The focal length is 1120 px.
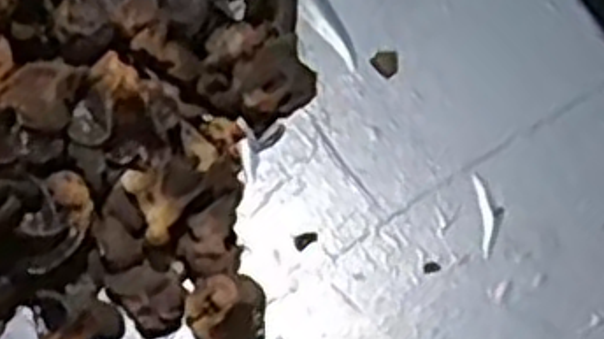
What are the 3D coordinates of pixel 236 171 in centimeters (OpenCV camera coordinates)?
(-3.2, 0.1, 54.3)

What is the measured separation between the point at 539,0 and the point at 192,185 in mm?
210

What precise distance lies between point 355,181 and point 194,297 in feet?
0.321

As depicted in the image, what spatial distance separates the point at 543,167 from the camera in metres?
0.556

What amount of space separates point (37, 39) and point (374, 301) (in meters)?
0.197

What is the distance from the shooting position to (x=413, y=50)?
573mm

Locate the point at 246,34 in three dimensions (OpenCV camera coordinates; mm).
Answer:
(-27, -64, 543)

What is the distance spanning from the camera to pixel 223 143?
53.9cm

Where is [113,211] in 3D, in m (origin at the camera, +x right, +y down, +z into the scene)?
(-0.086, 0.019, 0.504)

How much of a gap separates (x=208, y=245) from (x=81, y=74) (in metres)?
0.096

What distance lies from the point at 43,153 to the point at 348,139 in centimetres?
14.9

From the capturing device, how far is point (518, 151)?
55.7 centimetres

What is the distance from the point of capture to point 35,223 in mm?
488

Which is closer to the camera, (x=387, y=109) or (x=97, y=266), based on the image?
(x=97, y=266)

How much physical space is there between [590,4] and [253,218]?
204mm

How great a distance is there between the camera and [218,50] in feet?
1.779

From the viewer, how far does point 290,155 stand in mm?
546

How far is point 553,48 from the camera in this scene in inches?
22.69

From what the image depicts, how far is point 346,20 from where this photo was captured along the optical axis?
575mm
